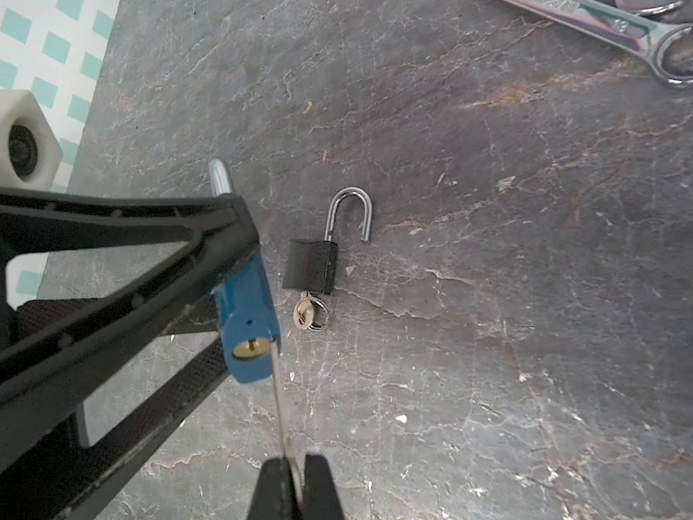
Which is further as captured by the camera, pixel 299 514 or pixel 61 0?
pixel 61 0

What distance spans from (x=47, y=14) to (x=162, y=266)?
0.64 meters

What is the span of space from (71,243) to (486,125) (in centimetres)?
18.5

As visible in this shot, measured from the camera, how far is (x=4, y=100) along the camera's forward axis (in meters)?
0.14

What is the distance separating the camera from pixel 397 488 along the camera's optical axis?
0.689ft

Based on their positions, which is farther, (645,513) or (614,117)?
(614,117)

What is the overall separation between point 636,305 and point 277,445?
0.19 metres

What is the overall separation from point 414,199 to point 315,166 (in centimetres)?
7.5

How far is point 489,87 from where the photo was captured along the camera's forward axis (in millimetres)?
219

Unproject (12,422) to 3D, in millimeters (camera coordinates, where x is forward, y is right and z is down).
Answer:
(72, -59, 27)

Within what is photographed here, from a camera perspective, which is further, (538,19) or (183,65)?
(183,65)

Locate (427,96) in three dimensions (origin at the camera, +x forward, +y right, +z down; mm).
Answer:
(237, 42, -82)

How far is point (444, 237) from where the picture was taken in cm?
21.9

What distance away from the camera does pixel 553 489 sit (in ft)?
0.58

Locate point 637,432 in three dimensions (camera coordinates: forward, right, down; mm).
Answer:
(167, 99, 55)

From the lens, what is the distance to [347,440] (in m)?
0.23

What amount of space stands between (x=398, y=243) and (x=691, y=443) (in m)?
0.13

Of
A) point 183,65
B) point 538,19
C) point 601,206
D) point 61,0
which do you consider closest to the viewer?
point 601,206

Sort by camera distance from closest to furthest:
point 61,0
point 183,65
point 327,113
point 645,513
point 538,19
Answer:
point 645,513 < point 538,19 < point 327,113 < point 183,65 < point 61,0

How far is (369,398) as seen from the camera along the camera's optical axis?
0.742 feet

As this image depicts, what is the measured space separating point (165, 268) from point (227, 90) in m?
0.29

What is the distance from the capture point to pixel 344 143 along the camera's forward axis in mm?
265

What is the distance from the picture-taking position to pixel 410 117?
24.1 centimetres
